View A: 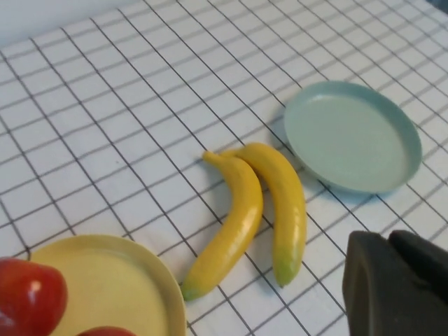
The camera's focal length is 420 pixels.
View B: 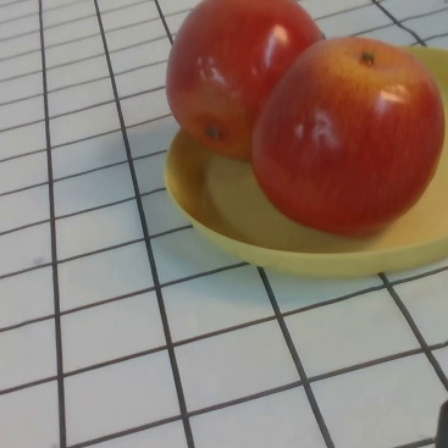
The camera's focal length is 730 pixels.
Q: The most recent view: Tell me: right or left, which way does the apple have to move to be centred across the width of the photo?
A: left
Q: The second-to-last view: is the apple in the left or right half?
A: left
